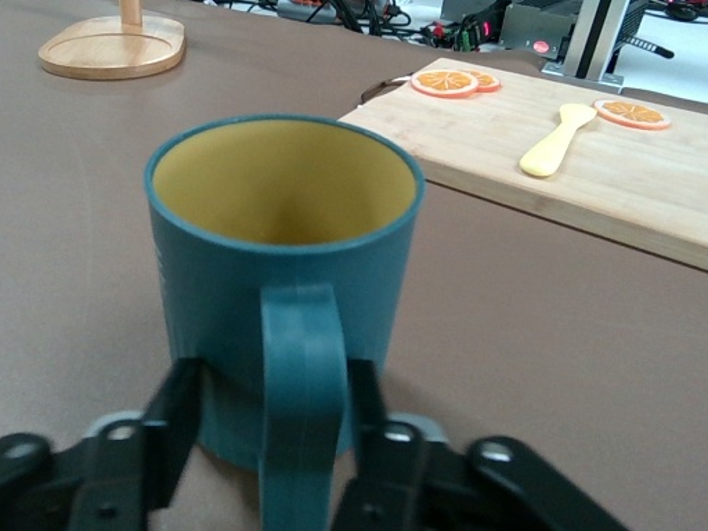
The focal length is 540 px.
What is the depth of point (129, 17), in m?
0.617
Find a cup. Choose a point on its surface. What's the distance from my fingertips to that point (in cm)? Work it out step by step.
Where the fingertips would meet: pixel (273, 407), depth ≈ 16.4 cm
Cup: pixel (282, 213), depth ≈ 20.3 cm
Ahead = object depth − fingertip depth = 20.3 − 16.4 = 3.9 cm
Right of the fingertips ≈ 0.1 cm
Down from the fingertips ≈ -5.9 cm
Straight-line distance = √(ahead² + right² + down²) = √(3.9² + 0.1² + (-5.9)²) = 7.1 cm
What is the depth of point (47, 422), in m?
0.190
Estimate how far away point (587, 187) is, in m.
0.332
